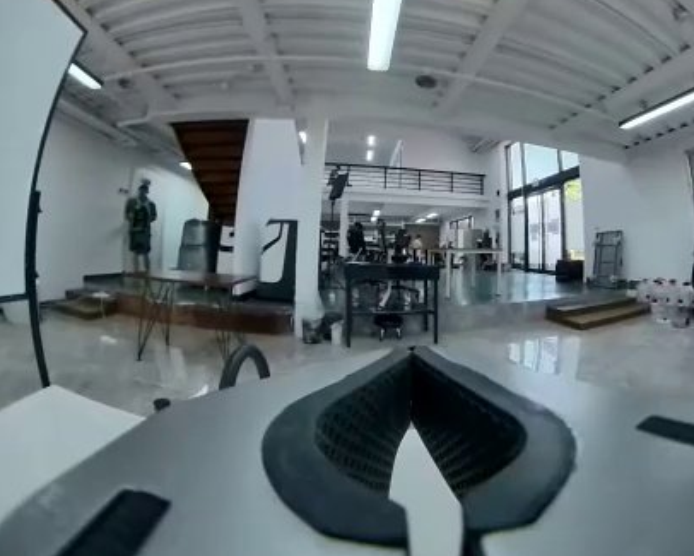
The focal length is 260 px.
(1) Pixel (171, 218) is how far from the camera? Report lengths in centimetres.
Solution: approximately 459.8cm
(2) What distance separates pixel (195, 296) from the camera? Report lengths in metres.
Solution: approximately 3.501m
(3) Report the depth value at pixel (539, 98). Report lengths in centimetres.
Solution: approximately 207.5cm
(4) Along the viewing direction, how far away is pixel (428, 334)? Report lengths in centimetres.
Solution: approximately 311.3cm
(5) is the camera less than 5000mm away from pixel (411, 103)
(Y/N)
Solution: Y
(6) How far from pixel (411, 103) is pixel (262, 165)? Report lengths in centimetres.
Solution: approximately 219.1cm
